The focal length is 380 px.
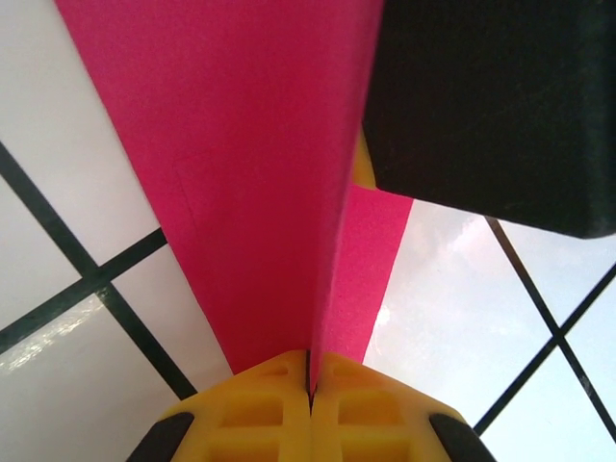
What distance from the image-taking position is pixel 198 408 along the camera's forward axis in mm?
66

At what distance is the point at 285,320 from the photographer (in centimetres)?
9.8

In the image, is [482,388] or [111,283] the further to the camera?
[482,388]

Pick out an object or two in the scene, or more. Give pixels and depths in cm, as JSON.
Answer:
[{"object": "paper", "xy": [260, 173], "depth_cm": 9.6}]

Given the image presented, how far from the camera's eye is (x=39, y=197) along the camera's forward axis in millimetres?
80

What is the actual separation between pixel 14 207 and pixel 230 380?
0.057 m

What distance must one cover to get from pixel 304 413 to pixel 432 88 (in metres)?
0.055

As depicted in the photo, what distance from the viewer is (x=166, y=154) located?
0.088 m

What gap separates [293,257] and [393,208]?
0.106ft

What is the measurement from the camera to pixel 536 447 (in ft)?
0.404

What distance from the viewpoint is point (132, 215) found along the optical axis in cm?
8.6

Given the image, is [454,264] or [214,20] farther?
[454,264]

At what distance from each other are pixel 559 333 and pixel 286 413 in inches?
4.36

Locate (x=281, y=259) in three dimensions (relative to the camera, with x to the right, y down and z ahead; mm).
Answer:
(-6, 7, 99)

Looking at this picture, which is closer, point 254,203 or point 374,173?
point 374,173

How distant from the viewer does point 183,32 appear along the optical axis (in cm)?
8.5

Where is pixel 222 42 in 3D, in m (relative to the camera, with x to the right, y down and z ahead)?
(-0.019, -0.044, 0.088)

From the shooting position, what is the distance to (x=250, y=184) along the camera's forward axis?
0.095 metres
